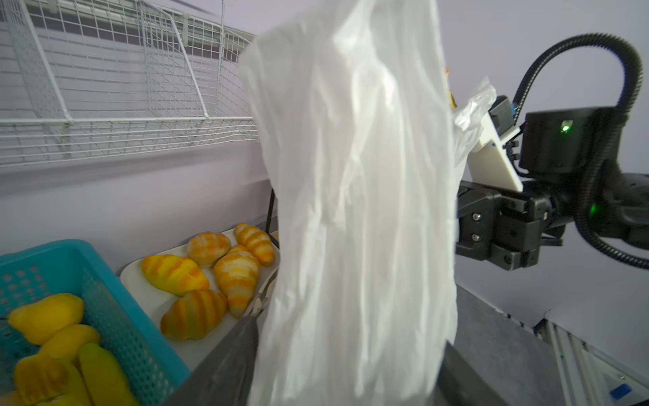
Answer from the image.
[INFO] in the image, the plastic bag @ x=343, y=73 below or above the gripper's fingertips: Above
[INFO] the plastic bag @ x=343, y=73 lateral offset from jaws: 4 millimetres right
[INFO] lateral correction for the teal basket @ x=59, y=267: Left
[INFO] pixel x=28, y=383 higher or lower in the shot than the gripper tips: Lower
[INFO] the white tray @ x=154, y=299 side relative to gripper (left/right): Left
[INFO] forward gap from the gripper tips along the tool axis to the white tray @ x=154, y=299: 213 millimetres
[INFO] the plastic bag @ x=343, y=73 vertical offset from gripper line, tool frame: 88 millimetres up
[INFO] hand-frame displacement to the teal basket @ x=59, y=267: 366 millimetres left / 130 millimetres down / 184 millimetres forward
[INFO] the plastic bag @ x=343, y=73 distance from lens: 50 millimetres
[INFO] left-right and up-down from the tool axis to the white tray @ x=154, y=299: 288 millimetres left / 223 millimetres down
